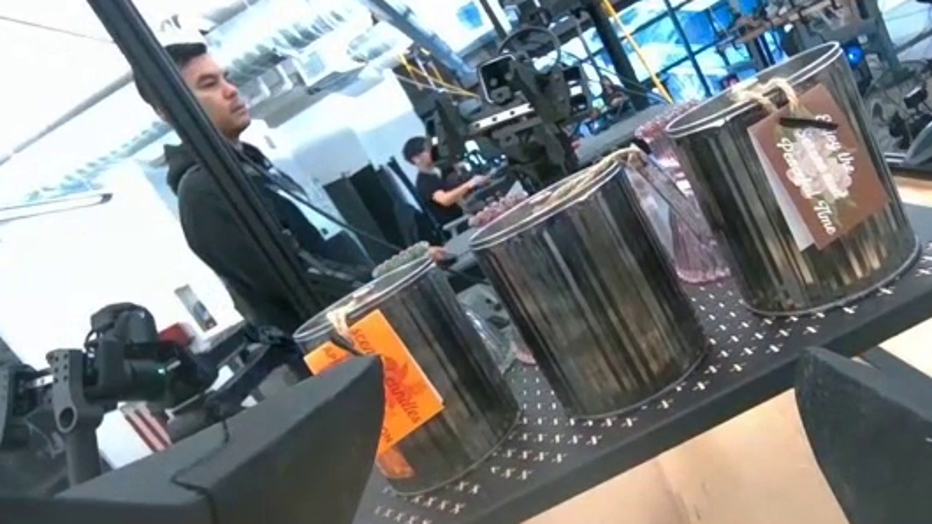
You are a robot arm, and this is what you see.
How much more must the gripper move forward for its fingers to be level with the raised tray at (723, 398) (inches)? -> Approx. 3.4 inches.
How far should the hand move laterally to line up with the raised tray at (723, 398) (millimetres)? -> Around 57 millimetres to the right.
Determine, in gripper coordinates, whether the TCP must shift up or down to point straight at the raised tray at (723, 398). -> It's down.
